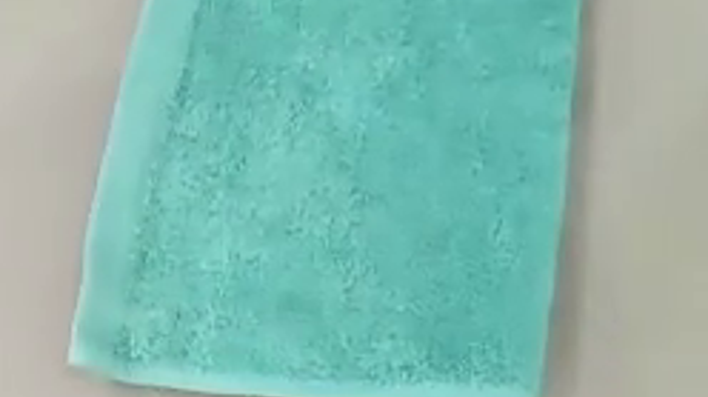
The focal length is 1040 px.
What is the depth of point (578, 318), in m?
0.366
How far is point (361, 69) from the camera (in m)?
0.409
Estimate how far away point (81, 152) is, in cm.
39.8
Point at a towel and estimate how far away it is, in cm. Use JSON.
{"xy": [329, 209], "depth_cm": 38.3}
